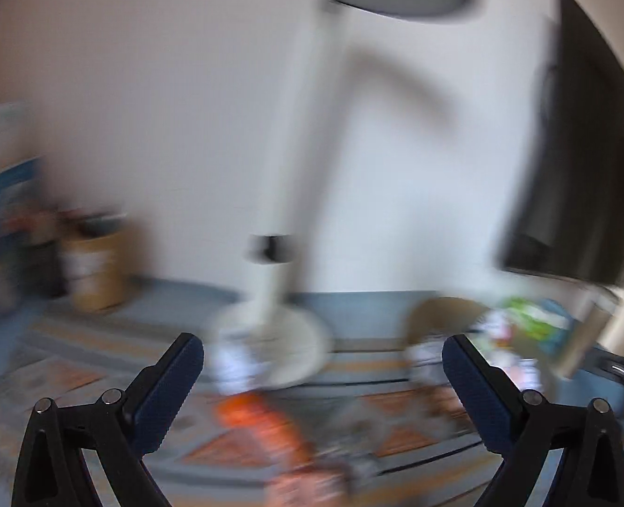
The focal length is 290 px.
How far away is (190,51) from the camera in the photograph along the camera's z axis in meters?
0.276

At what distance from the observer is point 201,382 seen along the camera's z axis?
0.292 meters

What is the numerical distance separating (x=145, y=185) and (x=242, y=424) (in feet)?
1.086

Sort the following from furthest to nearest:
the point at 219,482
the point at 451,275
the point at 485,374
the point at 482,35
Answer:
the point at 451,275 > the point at 482,35 > the point at 219,482 > the point at 485,374

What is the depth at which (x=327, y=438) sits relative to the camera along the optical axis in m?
0.262

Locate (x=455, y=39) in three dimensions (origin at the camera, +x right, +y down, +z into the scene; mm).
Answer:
(212, -322, 300)

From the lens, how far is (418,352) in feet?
0.989

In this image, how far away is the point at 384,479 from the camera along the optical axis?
22.1cm

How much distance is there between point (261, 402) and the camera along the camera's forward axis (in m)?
0.258

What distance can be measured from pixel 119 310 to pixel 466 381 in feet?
1.427

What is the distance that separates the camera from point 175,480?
0.180m

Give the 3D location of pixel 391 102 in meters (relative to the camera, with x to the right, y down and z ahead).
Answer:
(0.108, -0.208, 0.344)

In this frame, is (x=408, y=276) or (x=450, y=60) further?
(x=408, y=276)

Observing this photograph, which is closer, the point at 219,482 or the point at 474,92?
the point at 219,482

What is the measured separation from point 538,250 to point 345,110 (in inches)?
14.87

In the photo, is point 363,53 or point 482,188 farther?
point 482,188

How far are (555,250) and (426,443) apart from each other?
0.386 meters

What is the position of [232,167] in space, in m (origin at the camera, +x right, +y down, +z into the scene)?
(-0.107, -0.113, 0.361)

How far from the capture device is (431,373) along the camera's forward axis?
27.6 centimetres

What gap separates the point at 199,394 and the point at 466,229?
0.477 meters

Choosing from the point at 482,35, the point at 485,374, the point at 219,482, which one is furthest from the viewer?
the point at 482,35

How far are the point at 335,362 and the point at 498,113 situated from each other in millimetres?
466

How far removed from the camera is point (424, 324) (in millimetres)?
396
